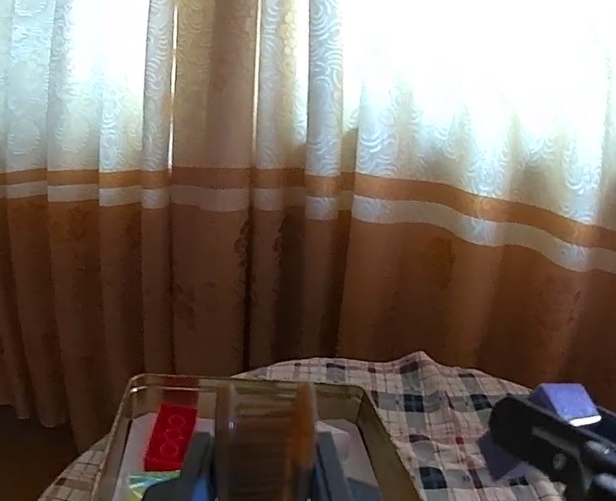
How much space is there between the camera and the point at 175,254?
753 mm

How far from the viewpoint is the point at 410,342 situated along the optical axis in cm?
67.4

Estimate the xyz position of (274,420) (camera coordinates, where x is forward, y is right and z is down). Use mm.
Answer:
(93, -7, 37)

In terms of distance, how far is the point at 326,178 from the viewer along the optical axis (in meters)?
0.647

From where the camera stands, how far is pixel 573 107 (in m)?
0.510

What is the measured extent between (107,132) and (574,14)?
2.606 ft

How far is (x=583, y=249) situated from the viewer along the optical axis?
1.713 ft

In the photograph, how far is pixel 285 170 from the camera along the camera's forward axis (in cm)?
68.3

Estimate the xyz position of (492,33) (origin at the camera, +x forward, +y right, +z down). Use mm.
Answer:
(553, 267, -321)

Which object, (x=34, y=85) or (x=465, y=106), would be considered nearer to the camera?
(x=465, y=106)

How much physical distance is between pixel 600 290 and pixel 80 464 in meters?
0.703

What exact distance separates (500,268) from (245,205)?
0.394 metres

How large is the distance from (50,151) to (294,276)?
56.7cm

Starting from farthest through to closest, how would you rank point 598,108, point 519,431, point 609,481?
point 598,108 → point 519,431 → point 609,481

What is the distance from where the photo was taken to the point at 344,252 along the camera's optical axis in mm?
675

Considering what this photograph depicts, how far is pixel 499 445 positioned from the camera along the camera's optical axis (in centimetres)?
13.5

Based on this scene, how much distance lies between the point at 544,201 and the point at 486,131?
133 millimetres

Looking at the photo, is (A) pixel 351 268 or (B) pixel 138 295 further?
(B) pixel 138 295

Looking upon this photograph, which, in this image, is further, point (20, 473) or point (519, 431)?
point (20, 473)

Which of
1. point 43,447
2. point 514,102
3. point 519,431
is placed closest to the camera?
point 519,431

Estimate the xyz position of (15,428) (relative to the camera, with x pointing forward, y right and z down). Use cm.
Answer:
(104.4, -86.8, 49.8)

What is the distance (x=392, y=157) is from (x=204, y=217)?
11.69 inches

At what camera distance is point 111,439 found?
0.243 metres
